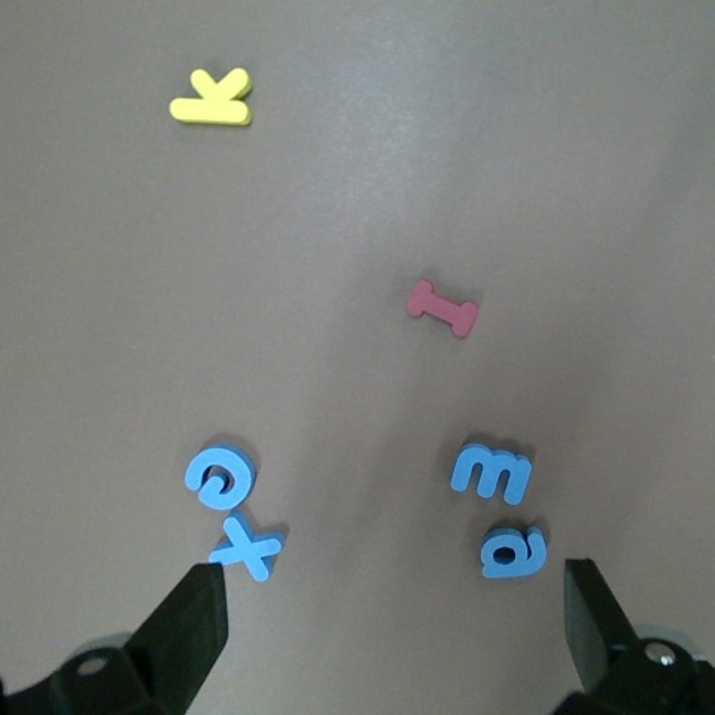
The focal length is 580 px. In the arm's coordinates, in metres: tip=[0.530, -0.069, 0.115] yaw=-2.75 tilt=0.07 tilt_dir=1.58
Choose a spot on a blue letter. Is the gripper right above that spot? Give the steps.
Blue letter: pixel (475, 455)
Going straight down, the gripper lands at: (415, 435)
Error right in the image ≈ 0.029 m
Error up in the image ≈ -0.008 m
Image right, in the arm's axes = (cos(yaw), sin(yaw)) = (cos(-2.75), sin(-2.75)) = (-0.924, -0.382)
Image up, in the arm's axes = (-sin(yaw), cos(yaw)) = (0.382, -0.924)
Move = error right × image right + error up × image up = 0.029 × (-0.924, -0.382) + (-0.008) × (0.382, -0.924) = (-0.030, -0.004) m
Target = tip + move = (0.530, -0.069) + (-0.030, -0.004) = (0.500, -0.073) m
Length of the move = √((-0.030)² + (-0.004)²) = 0.030 m
Lined up (within 0.02 m)? 0.030 ≥ 0.02, so no
